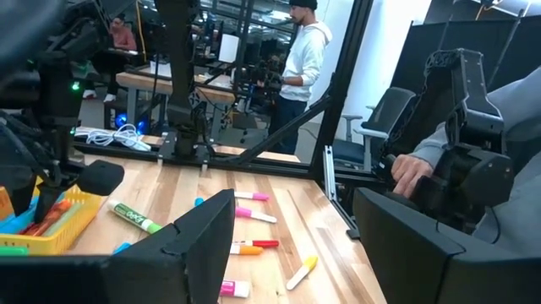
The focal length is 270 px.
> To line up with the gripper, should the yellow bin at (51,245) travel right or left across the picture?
right
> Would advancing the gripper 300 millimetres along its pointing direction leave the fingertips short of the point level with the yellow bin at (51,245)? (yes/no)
no
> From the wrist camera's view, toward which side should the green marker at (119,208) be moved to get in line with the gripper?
right
